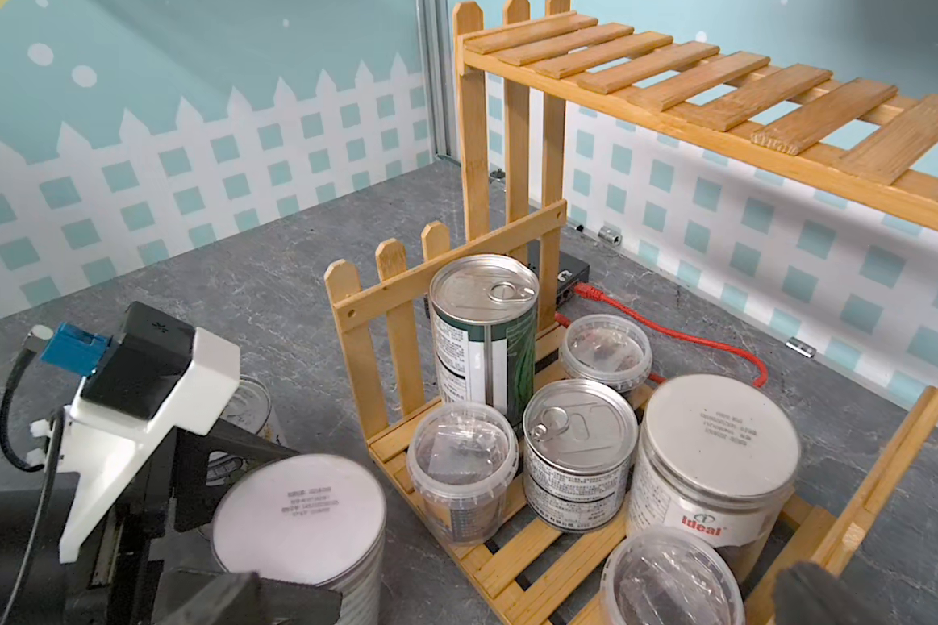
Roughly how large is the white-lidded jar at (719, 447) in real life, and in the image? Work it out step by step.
Physical size: about 9.1 cm
Edges: (685, 529), (747, 384)
Size in the image = sqrt((747 - 685)^2 + (529 - 384)^2) = 158 px
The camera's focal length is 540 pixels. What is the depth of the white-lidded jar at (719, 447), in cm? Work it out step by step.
Depth = focal length * physical size / size in the image = 540 * 9.1 / 158 = 31.1 cm
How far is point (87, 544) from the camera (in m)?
0.23
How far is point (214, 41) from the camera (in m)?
0.65
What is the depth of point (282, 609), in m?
0.24
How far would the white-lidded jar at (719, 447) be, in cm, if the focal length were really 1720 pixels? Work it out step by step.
Depth = focal length * physical size / size in the image = 1720 * 9.1 / 158 = 99.1 cm
